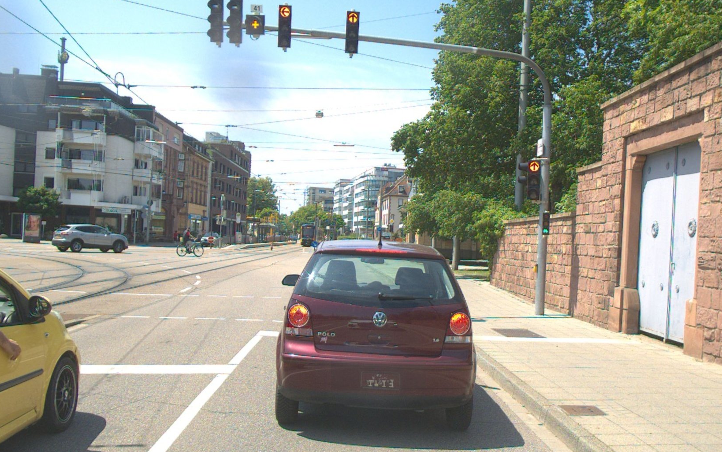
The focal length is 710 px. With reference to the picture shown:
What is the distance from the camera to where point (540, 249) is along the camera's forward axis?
49.2 ft

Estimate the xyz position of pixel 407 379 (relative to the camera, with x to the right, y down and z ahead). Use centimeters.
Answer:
(34, 109, 526)

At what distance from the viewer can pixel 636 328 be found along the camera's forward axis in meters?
11.9

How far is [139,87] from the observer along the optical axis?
20.9 m

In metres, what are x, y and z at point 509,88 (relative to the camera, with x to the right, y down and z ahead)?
(5.82, -5.12, 27.86)

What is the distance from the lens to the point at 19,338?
4.68 metres

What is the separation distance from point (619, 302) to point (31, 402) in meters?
9.93

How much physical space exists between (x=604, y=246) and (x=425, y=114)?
45.4 feet

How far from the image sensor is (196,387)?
692 centimetres

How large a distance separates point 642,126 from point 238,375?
772 centimetres

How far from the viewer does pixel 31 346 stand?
4864 mm

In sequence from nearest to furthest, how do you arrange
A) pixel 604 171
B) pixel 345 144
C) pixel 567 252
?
pixel 604 171 < pixel 567 252 < pixel 345 144

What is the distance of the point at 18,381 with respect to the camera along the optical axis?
4.50 metres

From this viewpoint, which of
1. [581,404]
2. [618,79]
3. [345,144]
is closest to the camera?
[581,404]

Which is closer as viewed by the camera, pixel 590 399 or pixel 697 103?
pixel 590 399

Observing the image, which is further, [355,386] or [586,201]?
[586,201]

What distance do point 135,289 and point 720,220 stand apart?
1446 centimetres

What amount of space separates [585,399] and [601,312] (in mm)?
7065

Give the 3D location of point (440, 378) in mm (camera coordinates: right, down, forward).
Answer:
(591, 1075, 5271)

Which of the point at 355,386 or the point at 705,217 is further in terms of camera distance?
the point at 705,217

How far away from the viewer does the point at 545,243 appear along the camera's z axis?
1733 centimetres

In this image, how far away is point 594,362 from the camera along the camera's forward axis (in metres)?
8.57

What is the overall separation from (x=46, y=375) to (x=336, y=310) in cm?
209
